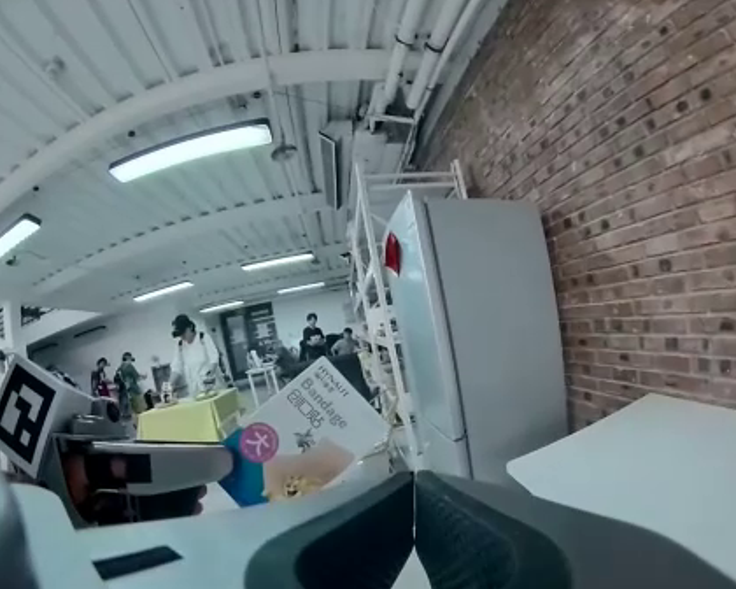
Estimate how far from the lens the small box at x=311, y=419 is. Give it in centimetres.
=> ~19.4 centimetres
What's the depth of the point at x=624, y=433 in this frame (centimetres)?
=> ~40.4 centimetres
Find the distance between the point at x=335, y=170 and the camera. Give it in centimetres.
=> ~258.3 centimetres
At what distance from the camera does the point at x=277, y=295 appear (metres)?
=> ~4.425 metres
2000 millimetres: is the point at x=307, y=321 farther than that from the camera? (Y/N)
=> Y
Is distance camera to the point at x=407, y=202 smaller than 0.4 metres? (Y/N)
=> N
